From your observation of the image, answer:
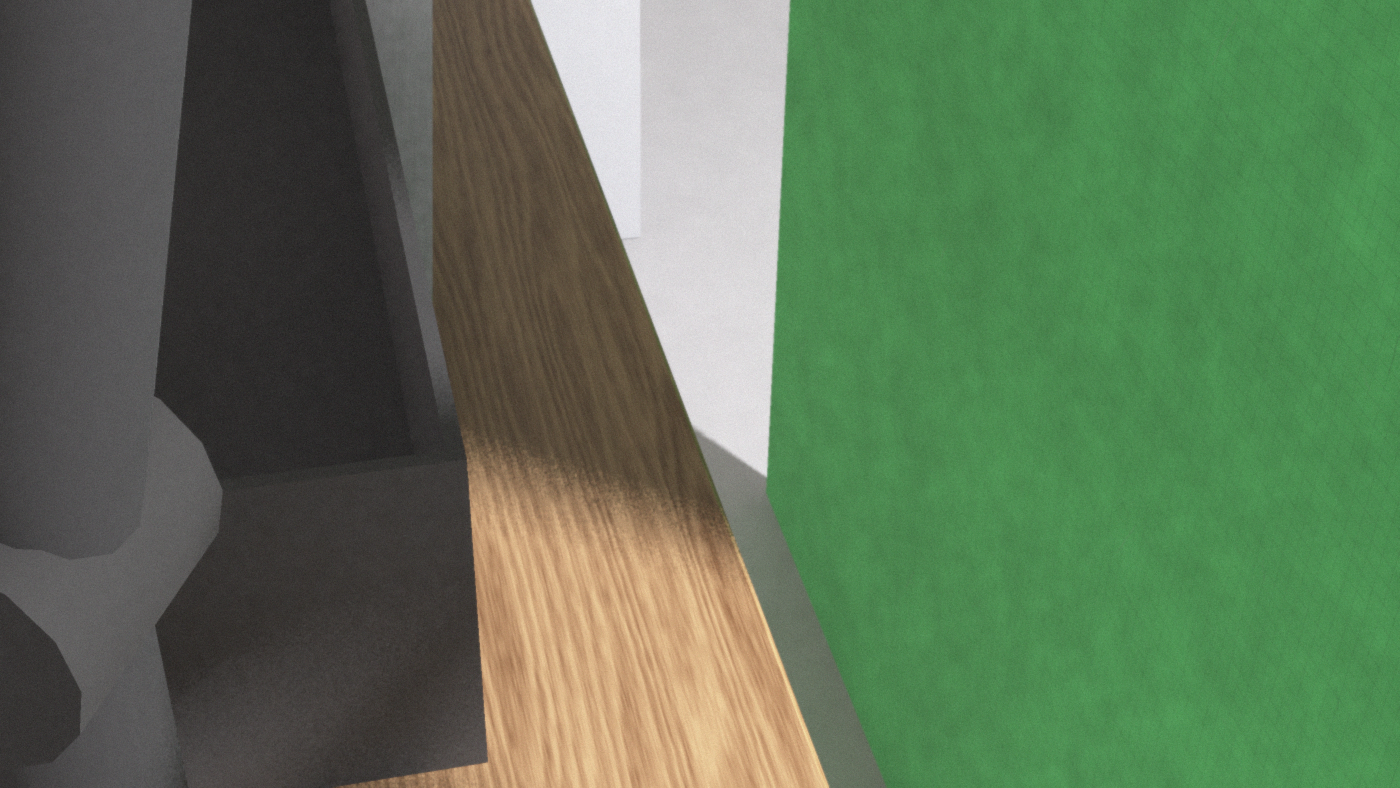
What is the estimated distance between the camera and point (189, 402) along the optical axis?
745 mm

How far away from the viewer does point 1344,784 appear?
909 mm

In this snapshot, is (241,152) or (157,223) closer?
(157,223)

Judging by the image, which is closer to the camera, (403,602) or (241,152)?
(403,602)

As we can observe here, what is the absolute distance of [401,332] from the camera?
0.70m

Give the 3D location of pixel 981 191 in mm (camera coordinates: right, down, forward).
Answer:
(182, -131, 1279)

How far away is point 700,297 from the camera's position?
89.88 inches

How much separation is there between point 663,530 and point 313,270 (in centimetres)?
21.5

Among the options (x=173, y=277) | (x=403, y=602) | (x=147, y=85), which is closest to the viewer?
(x=147, y=85)

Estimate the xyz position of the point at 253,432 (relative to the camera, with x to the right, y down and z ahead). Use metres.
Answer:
(-0.165, 0.014, 0.731)

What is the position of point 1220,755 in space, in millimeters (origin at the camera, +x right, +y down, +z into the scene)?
(273, 189, 1035)

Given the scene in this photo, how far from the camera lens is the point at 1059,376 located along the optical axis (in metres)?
1.19

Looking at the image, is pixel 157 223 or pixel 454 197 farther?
pixel 454 197

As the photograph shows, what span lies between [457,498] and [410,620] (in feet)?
0.15

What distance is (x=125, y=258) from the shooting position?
1.224 ft

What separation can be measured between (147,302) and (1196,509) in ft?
2.42

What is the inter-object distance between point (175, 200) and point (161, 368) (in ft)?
0.41

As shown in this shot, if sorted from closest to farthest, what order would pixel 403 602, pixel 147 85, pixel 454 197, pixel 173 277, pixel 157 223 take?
1. pixel 147 85
2. pixel 157 223
3. pixel 403 602
4. pixel 173 277
5. pixel 454 197

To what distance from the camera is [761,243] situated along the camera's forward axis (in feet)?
7.80

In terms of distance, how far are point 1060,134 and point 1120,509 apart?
21.8cm

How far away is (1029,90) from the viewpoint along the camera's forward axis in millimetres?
1177

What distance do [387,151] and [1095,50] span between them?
53.2 cm

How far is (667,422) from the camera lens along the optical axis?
0.75 m
